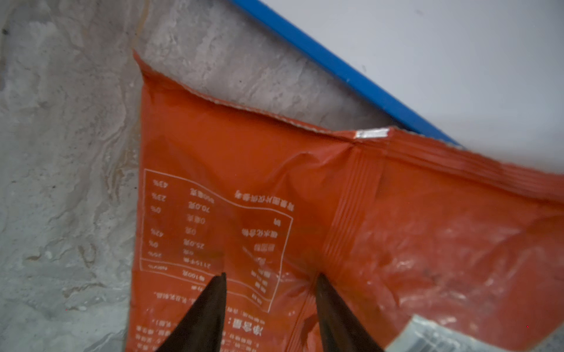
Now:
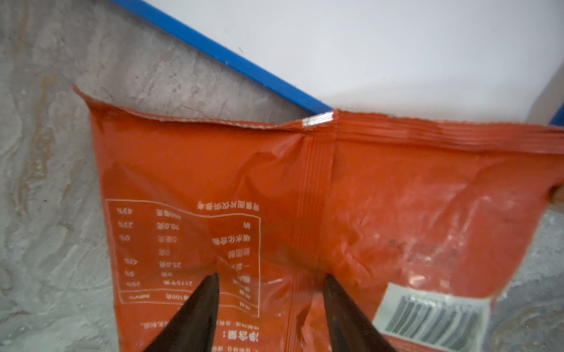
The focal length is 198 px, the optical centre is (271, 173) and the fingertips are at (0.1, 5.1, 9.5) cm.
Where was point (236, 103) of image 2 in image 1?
[336, 118]
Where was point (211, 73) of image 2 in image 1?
[316, 85]
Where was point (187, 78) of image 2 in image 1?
[290, 88]
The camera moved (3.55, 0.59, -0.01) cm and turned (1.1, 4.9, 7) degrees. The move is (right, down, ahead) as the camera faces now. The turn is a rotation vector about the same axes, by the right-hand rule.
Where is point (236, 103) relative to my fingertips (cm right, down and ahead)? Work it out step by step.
Same point in image 1: (336, 118)
Lens distortion: small
With the camera's turn undone = (336, 118) rotated by (-1.1, -4.9, -7) degrees = (311, 117)
Parallax in x = 311 − 236 = 75 px
Pixels from centre = 311 − 271 = 40 px
Depth = (focal length × move right − pixels from centre × move ahead) ÷ parallax = (198 × 3.55 − 40 × (-0.01)) ÷ 75 = (702.9 − (-0.4)) ÷ 75 = 703.3 ÷ 75 = 9.4 cm
Right of the camera ≈ -1.6 cm
Down from the camera ≈ -3.1 cm
From the fingertips = (right, down, depth) − fingertips = (-1.6, -3.1, 9.4) − (0.1, 5.1, 9.5) = (-1.7, -8.2, -0.1) cm
Between the fingers? no
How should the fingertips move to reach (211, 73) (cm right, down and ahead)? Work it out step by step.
Same point in image 1: (316, 85)
Lens distortion: small
With the camera's turn undone = (316, 85) rotated by (-1.1, -4.9, -7) degrees = (288, 87)
Parallax in x = 288 − 211 = 77 px
Pixels from centre = 288 − 271 = 17 px
Depth = (focal length × move right − pixels from centre × move ahead) ÷ parallax = (198 × 3.55 − 17 × (-0.01)) ÷ 77 = (702.9 − (-0.17)) ÷ 77 = 703.07 ÷ 77 = 9.1 cm
Right of the camera ≈ -2.7 cm
Down from the camera ≈ -4.3 cm
From the fingertips = (right, down, depth) − fingertips = (-2.7, -4.3, 9.1) − (0.1, 5.1, 9.5) = (-2.8, -9.4, -0.4) cm
Between the fingers? no
